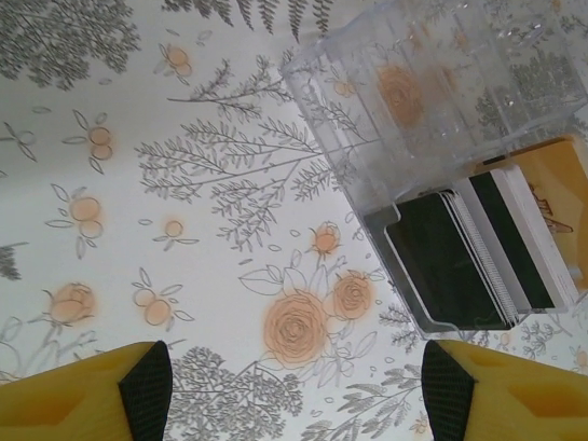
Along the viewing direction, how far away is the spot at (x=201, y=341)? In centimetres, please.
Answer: Around 21.8 centimetres
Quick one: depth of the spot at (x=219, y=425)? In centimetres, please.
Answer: Around 21.8 centimetres
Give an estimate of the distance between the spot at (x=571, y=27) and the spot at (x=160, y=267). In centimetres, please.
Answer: Around 43.9 centimetres
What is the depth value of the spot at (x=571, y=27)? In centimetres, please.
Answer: Around 40.0 centimetres
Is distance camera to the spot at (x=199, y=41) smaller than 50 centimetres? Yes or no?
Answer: Yes
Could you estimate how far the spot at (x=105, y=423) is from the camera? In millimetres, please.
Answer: Around 64 millimetres
